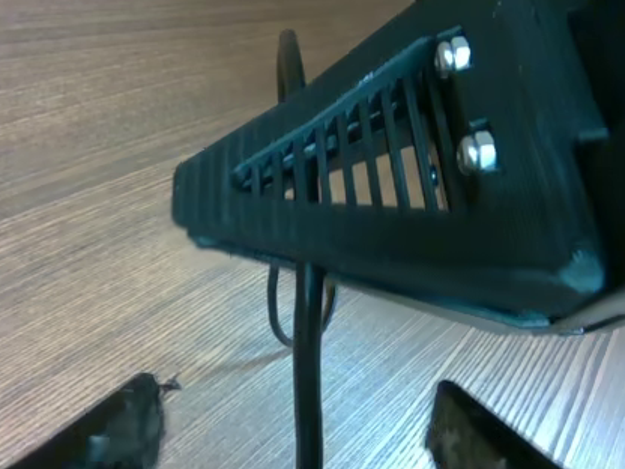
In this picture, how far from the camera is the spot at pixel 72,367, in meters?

From where the picture was taken, the spot at pixel 72,367 is about 0.280 meters away.

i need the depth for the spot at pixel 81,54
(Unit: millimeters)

The estimated depth of the spot at pixel 81,54 from the camera is 381 millimeters.

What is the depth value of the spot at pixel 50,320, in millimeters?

Relative to the camera, the spot at pixel 50,320 sits at a depth of 285 millimeters.

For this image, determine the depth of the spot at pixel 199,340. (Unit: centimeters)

The depth of the spot at pixel 199,340 is 32.5 centimeters.

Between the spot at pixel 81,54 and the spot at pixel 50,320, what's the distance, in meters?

A straight line from the spot at pixel 81,54 to the spot at pixel 50,320 would be 0.218 meters long.

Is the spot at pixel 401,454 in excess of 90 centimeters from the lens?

no

